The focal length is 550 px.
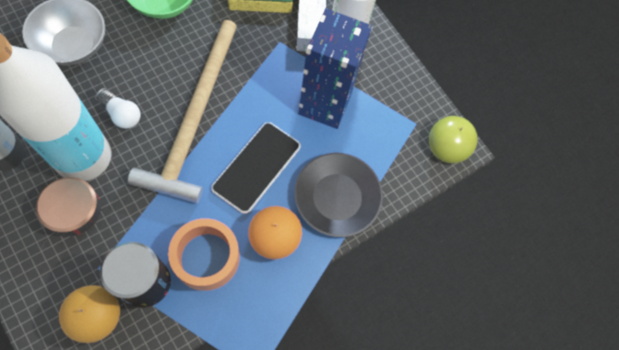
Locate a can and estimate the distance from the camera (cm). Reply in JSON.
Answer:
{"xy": [135, 274], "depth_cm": 71.5}

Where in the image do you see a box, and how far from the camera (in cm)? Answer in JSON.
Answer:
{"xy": [332, 66], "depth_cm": 76.6}

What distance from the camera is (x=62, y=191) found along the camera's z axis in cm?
82.4

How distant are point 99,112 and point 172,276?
0.995 feet

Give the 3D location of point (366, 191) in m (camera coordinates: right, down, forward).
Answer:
(0.094, 0.026, 0.888)

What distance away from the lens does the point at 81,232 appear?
0.831 meters

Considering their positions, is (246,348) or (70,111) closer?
(70,111)

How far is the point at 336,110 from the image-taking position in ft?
2.865

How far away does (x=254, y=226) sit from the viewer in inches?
31.49

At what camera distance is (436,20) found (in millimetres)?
1967

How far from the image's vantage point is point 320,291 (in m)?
1.594

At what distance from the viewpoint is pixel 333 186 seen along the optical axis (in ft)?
2.926

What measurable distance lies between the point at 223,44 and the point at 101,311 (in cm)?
47.5

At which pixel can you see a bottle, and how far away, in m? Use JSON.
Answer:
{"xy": [42, 108], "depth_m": 0.657}

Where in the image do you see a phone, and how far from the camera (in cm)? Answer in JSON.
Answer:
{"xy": [255, 168], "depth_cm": 88.8}

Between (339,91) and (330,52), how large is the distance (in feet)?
0.273

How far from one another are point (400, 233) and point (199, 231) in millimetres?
960

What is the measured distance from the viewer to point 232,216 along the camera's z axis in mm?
865

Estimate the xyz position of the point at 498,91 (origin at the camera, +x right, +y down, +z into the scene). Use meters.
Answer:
(0.660, -0.291, 1.883)

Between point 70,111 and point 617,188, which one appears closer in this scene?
point 70,111
